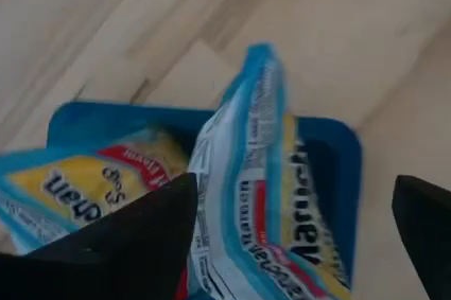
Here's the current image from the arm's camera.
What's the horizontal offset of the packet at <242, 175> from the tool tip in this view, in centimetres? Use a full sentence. The side offset from the fingertips to the packet at <242, 175> works out to 2.0 centimetres left.
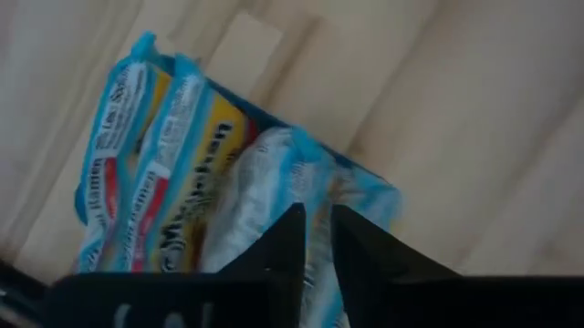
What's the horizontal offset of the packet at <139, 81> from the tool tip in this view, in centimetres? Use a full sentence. The side offset from the fingertips to the packet at <139, 81> works out to 8.0 centimetres left.
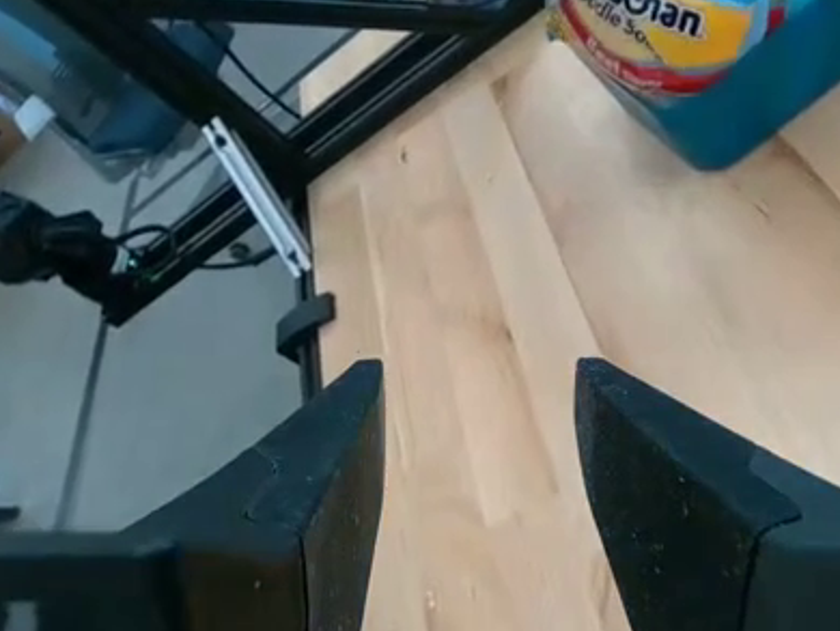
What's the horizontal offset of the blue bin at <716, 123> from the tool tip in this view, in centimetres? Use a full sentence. The side offset from the fingertips to the blue bin at <716, 123> works out to 14.1 centimetres right.
